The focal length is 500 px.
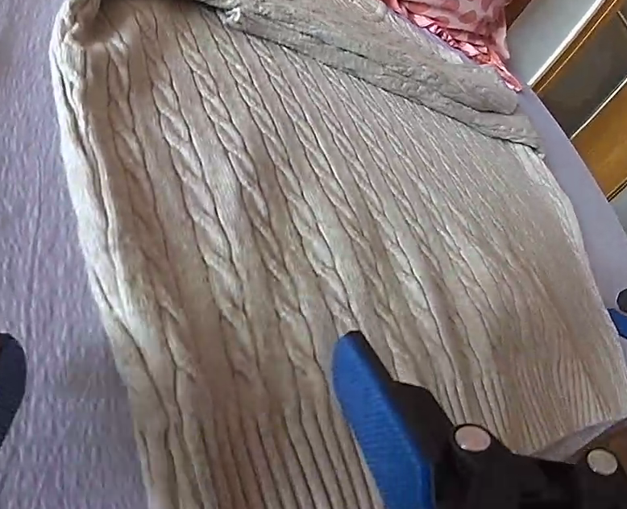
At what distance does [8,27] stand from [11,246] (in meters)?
0.118

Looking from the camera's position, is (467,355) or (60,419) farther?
(467,355)

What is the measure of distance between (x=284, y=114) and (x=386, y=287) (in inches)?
3.96

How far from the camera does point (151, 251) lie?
0.148 metres

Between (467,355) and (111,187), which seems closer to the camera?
(111,187)

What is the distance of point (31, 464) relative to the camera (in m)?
0.102

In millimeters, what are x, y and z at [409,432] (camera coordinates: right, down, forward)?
(19, 32, 85)

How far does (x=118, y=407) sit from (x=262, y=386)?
0.145 feet

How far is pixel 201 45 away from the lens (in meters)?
0.242

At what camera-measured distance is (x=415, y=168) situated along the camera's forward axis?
300 mm

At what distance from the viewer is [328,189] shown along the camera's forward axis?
0.752 ft

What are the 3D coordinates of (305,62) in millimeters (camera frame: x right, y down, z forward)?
(-1, -121, 300)

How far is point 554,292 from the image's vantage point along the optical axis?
33.7 centimetres

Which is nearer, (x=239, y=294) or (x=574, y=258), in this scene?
(x=239, y=294)

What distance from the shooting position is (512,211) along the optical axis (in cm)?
36.9

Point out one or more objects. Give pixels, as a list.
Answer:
- beige cable-knit sweater [289, 190]

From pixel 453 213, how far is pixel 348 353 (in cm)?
20.4

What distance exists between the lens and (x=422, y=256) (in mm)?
245
